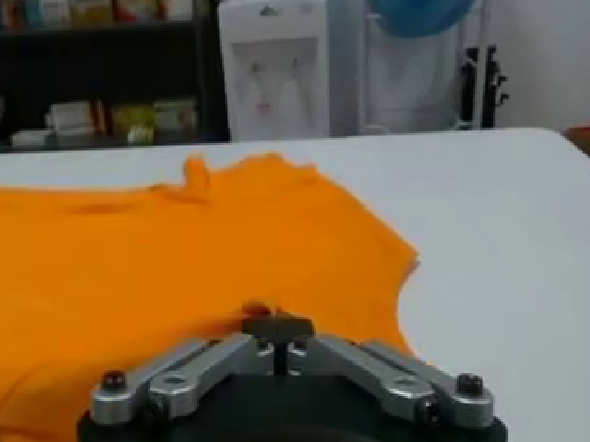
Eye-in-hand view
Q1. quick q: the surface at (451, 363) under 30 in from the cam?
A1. Yes.

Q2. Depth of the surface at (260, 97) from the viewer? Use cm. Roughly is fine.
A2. ~156 cm.

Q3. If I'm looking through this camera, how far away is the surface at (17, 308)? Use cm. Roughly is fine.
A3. ~40 cm.

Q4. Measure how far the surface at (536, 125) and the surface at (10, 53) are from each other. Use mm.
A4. ~1899 mm.

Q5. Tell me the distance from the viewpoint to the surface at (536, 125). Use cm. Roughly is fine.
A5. ~196 cm.

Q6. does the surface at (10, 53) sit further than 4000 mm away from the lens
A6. No.

